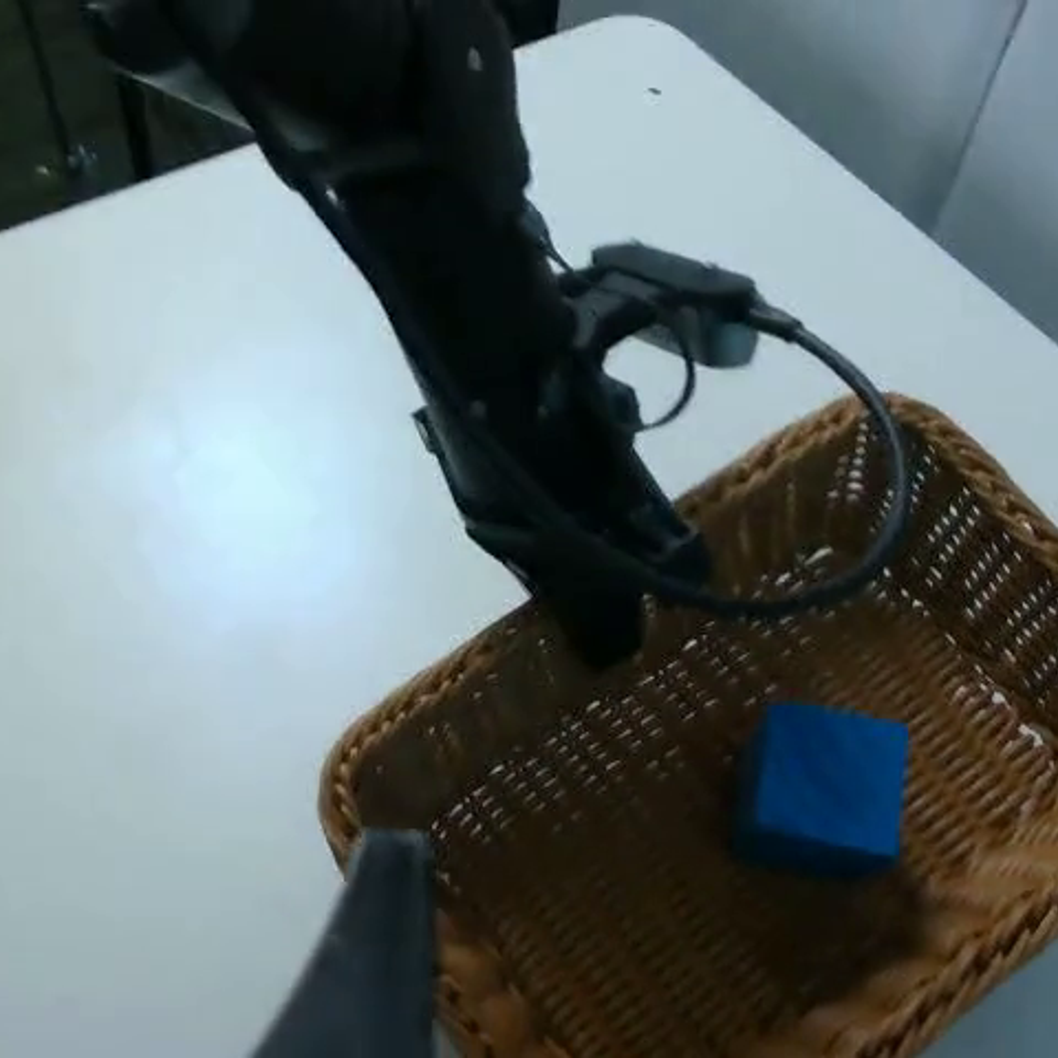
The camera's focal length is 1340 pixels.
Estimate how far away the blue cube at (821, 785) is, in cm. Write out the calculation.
Real size: about 6.1 cm
Opposite edges: (812, 871), (829, 711)
Apparent size = sqrt((829 - 812)^2 + (871 - 711)^2) = 161 px
Depth = focal length * real size / apparent size = 1340 * 6.1 / 161 = 50.8 cm
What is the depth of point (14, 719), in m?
0.589
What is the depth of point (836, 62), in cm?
87.3
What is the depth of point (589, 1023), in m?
0.504
